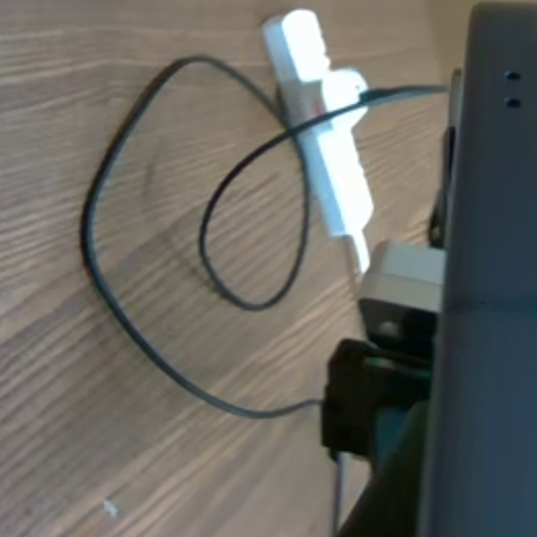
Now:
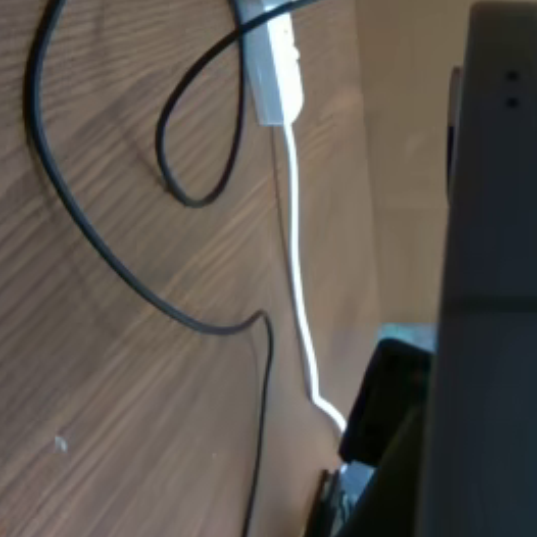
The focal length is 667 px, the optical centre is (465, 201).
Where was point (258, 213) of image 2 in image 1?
[331, 314]
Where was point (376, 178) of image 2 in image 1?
hidden
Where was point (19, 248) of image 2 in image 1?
[73, 345]
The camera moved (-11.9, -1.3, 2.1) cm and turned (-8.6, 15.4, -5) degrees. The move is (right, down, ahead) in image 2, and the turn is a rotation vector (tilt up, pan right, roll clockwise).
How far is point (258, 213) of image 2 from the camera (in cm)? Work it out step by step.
Same point in image 1: (331, 314)
Lens distortion: small
Without the rotation = (331, 314) rotated by (8.6, -15.4, 5) degrees = (126, 197)
Disparity in x = 126 - 258 = -132 px
Pixels from centre = 126 - 465 = -339 px
Depth = (focal length * move right - pixels from centre * move ahead) / disparity = (667 * (-11.9) - (-339) * 2.1) / (-132) = (-7937.3 - (-711.9)) / (-132) = -7225.4 / (-132) = 54.7 cm
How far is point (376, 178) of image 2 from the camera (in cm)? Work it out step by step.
Same point in image 1: hidden, so can't triangulate
Depth by eye: about 104.4 cm
